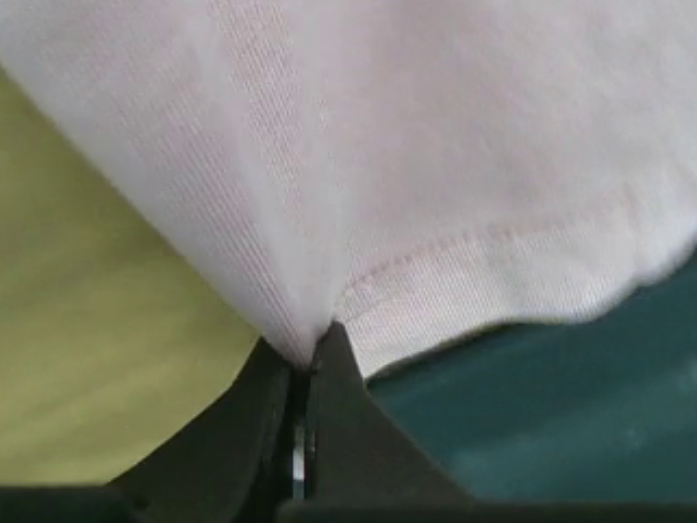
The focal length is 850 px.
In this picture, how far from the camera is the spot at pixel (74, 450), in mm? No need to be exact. 183 millimeters.
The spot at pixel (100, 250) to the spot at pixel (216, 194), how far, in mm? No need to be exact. 27 millimeters.
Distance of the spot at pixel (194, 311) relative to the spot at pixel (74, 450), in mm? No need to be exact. 47 millimeters.
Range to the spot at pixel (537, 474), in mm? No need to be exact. 242 millimeters.
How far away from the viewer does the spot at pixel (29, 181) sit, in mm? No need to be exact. 132 millimeters.
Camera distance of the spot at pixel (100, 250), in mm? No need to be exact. 146 millimeters.
